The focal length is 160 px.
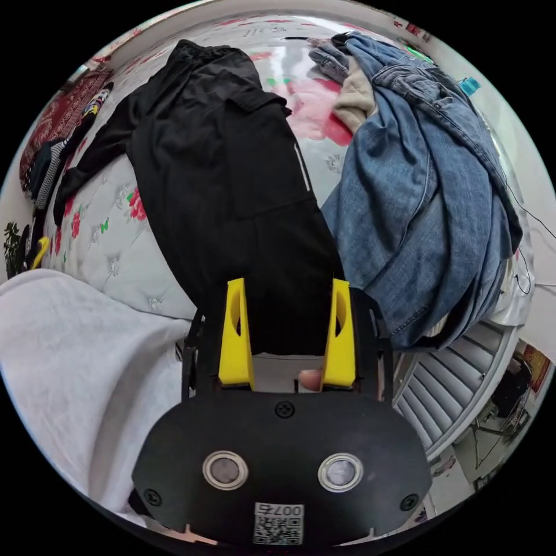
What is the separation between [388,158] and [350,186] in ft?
0.155

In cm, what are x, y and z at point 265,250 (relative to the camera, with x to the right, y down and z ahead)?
(-1.4, -3.3, 15.7)

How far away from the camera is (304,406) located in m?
0.044

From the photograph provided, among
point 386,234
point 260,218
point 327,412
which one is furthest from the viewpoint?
point 260,218

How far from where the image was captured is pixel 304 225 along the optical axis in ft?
0.507

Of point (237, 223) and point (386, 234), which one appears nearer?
point (386, 234)

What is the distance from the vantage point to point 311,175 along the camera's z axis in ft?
0.483

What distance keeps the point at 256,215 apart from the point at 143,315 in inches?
8.10

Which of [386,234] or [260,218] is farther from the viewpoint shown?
[260,218]

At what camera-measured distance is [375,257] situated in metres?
0.131

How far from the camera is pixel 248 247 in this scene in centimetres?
15.6

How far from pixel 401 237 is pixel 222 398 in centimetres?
15.9

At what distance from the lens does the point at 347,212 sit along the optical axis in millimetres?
136

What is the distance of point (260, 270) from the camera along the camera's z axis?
159 mm

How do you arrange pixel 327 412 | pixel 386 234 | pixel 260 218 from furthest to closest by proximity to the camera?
pixel 260 218
pixel 386 234
pixel 327 412

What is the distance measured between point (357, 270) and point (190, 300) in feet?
0.605

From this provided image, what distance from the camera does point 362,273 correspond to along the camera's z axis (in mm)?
142

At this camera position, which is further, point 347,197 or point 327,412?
point 347,197

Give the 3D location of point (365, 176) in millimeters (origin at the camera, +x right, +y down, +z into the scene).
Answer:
(78, -98, 117)

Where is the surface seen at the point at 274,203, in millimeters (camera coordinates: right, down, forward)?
(-5, -79, 150)

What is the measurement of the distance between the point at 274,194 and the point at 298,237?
5.1cm

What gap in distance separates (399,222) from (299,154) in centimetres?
12.1

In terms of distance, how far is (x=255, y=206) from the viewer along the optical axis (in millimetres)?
150
